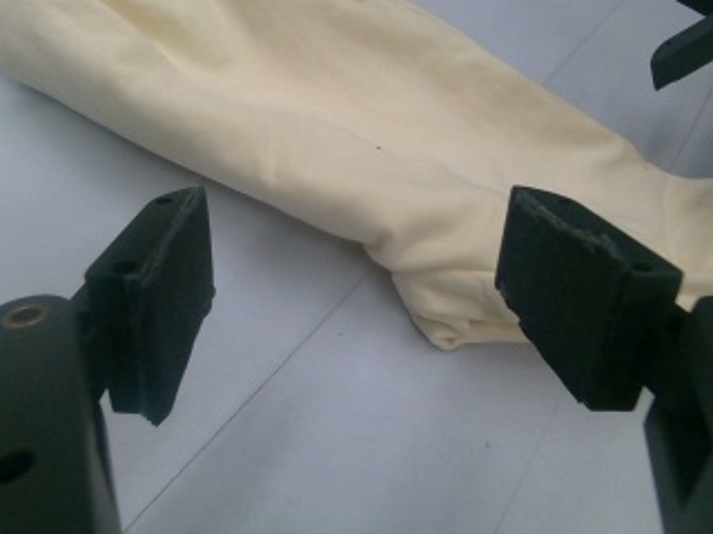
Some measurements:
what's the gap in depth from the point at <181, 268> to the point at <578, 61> 253 mm
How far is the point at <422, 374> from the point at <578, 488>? 70 mm
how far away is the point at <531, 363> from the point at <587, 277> 129 mm
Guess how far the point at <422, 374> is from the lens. 191 mm
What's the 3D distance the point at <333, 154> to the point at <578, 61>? 251 mm
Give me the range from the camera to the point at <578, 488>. 184 mm
